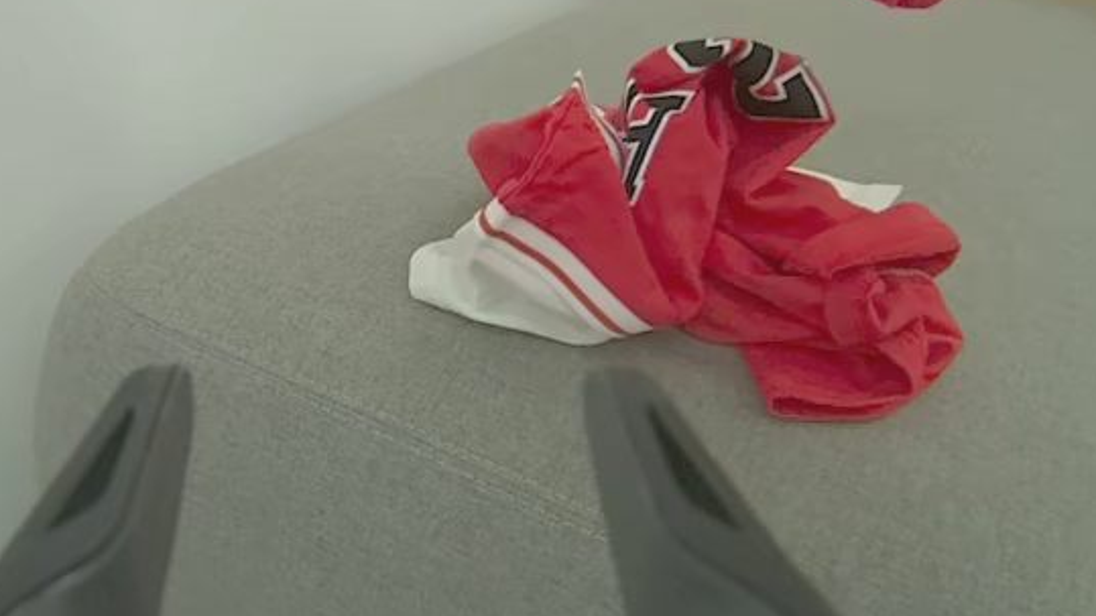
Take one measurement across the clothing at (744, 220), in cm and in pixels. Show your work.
True size ≈ 19.4 cm
Edge pixels: (474, 136), (932, 279)
Size in pixels = √((932 − 474)² + (279 − 136)²) = 480 px
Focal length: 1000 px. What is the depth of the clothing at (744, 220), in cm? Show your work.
Depth = focal length × true size / size in pixels = 1000 × 19.4 / 480 = 40.4 cm
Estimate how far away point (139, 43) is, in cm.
63.1
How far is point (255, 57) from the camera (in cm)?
72.1
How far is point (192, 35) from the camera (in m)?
0.664
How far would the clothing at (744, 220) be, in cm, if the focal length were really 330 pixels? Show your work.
Depth = focal length × true size / size in pixels = 330 × 19.4 / 480 = 13.3 cm
